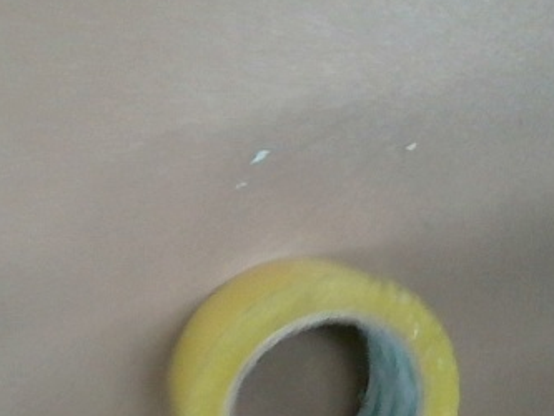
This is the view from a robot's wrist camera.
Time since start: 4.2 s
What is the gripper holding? Nothing visible; no gripper in view.
How much farther into the scene does the point at [524, 65] lie than the point at [74, 45]? Round it. by 5 cm
I'd like the distance from the camera to the tape at pixel [203, 403]. Round it. 22 cm or so.
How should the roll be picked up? Grip the ring gently across its wall, with one finger inside the hole and one outside.
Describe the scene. A roll of yellowish tape rests on a plain brownish surface, partly cut off by the bottom edge of the photo. A few small pale flecks or marks are visible on the surface above it. The image is somewhat blurry.
If you measured straight from the tape at pixel [203, 403] to the point at [383, 272] with a ruler, what would you get? Round it. The distance is about 11 cm.
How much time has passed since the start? 4.2 seconds
